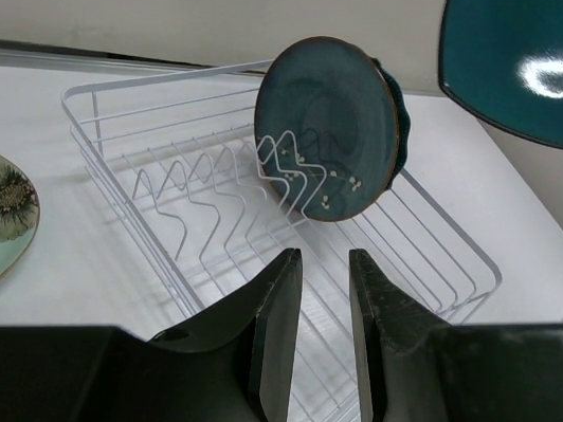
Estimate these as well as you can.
If a crop mistakenly cut the part of the held square plate at (x=554, y=46) out of the photo, which half was kept, left or right?
Left.
Which border of the image, right or left, is nearer to the held square plate at (x=554, y=46)?
Right.
